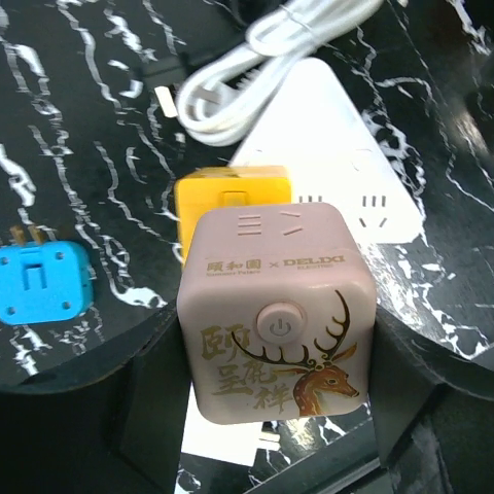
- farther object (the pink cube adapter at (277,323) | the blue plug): The blue plug
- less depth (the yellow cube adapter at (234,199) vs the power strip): The yellow cube adapter
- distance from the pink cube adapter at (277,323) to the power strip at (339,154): 169 mm
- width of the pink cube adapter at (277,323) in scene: 54 mm
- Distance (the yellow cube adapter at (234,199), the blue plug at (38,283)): 178 mm
